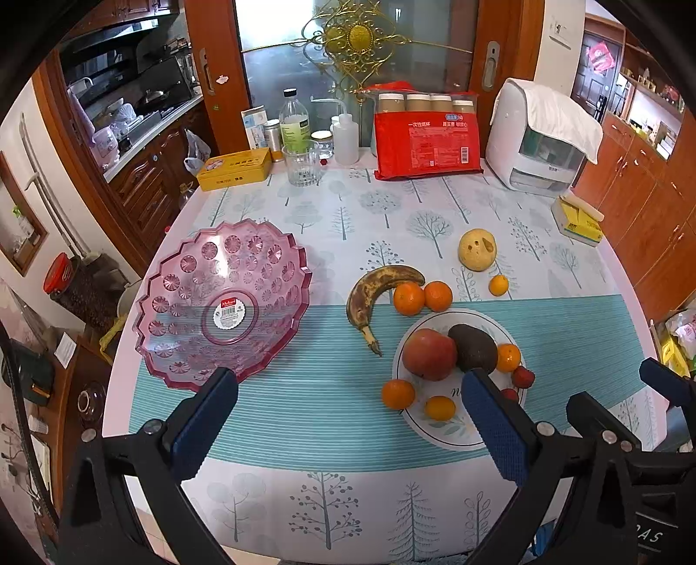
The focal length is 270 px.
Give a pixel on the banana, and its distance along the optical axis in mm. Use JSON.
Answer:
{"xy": [370, 296], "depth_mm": 368}

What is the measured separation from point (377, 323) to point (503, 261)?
0.901ft

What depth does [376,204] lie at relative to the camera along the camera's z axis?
0.518 meters

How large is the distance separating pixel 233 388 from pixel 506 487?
353 mm

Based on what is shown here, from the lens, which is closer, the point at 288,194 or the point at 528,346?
the point at 528,346

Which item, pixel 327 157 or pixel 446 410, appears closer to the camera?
pixel 446 410

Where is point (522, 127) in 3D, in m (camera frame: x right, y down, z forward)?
(0.394, -0.374, 0.414)

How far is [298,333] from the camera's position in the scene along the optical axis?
366mm

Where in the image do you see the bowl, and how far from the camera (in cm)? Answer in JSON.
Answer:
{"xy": [226, 299], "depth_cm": 39.6}

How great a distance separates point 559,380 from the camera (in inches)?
11.89

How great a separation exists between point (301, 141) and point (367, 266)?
1.276 ft

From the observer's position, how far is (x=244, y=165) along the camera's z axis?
55.1 centimetres

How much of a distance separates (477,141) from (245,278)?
24.28 inches

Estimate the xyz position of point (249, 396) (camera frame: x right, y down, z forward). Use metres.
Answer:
(-0.126, 0.133, 0.316)

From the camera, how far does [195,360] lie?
1.027 feet

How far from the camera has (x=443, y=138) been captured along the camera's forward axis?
504 mm

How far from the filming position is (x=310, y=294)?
1.313 feet

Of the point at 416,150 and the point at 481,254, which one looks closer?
the point at 481,254

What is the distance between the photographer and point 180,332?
345mm
